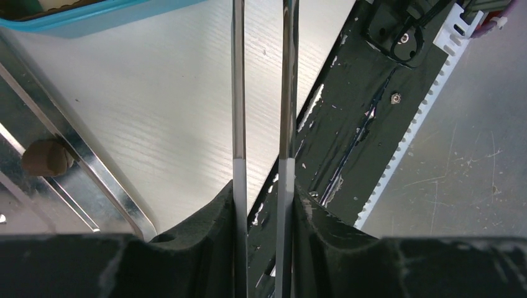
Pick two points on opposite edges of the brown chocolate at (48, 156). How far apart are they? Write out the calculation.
Real size ≈ 2.7 cm
Edge pixels: (48, 138), (48, 176)
Size in the image = 176 − 138 = 38 px
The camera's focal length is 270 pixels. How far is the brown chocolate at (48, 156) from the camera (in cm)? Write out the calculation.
Depth = focal length × real size ÷ size in the image = 270 × 2.7 ÷ 38 = 19.2 cm
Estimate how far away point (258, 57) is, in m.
0.22
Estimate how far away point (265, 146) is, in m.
0.24
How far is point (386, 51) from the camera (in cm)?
23.9
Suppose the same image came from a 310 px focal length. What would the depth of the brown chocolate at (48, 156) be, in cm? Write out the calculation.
Depth = focal length × real size ÷ size in the image = 310 × 2.7 ÷ 38 = 22.0 cm
